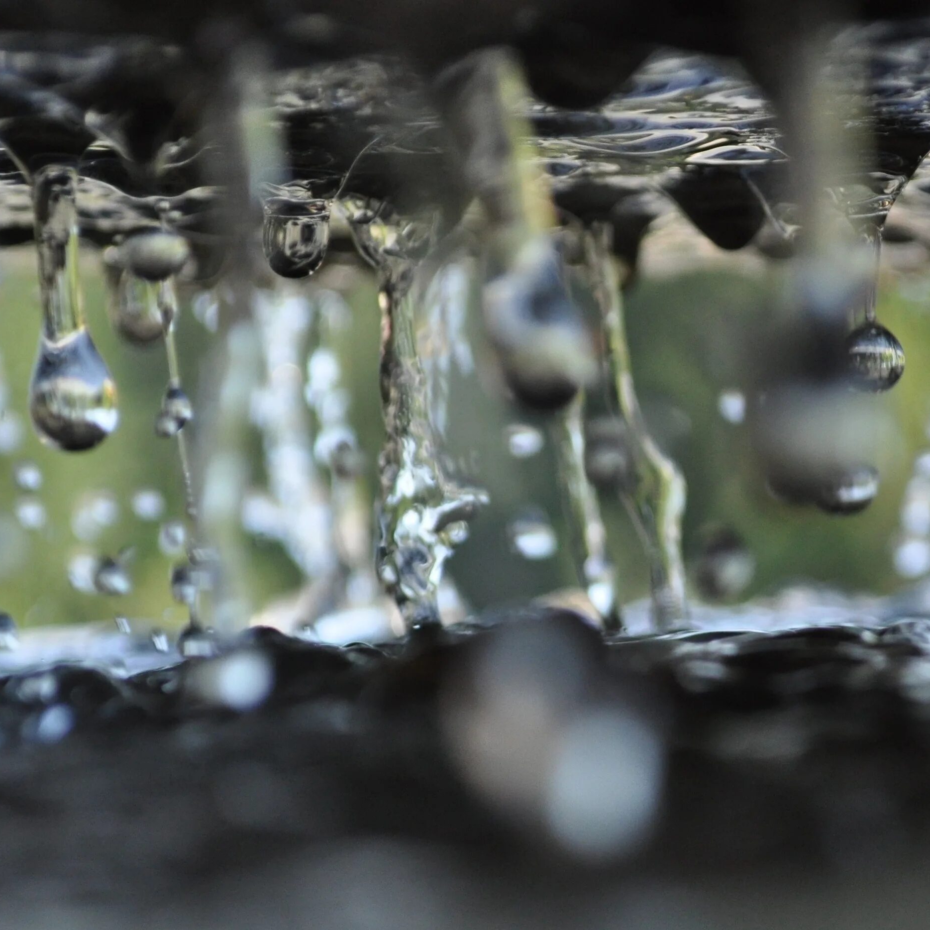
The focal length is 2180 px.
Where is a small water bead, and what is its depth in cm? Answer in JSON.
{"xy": [72, 393], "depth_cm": 11.3}
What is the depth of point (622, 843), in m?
0.091
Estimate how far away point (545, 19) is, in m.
0.093
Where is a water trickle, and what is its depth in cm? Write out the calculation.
Location: (408, 424)
Edges: (384, 206), (429, 621)
Apparent size = sqrt((429 - 384)^2 + (621 - 206)^2) = 417 px
Real size: about 2.6 cm
Distance = focal length * real size / apparent size = 2180 * 2.6 / 417 = 13.6 cm
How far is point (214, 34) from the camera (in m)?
0.095
